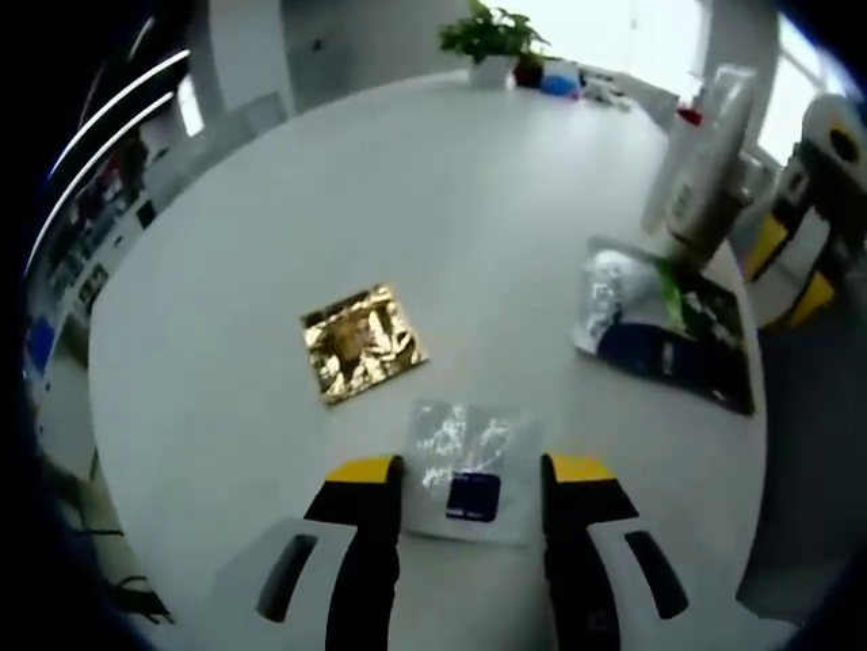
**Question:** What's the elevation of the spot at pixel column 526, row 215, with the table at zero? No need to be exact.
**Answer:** Approx. 0 cm

